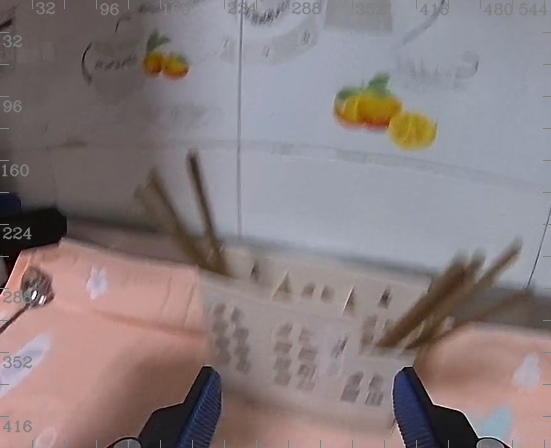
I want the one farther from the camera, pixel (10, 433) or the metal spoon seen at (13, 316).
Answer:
the metal spoon seen at (13, 316)
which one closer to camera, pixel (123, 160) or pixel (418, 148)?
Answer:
pixel (418, 148)
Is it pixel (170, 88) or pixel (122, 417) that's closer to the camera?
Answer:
pixel (122, 417)
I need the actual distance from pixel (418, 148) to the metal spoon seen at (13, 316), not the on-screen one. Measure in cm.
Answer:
58.7 centimetres
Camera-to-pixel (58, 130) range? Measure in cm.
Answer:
48.6 centimetres
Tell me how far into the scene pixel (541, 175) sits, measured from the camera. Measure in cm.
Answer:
30.2 centimetres
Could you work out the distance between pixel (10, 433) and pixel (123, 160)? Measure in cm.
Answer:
35.2 centimetres
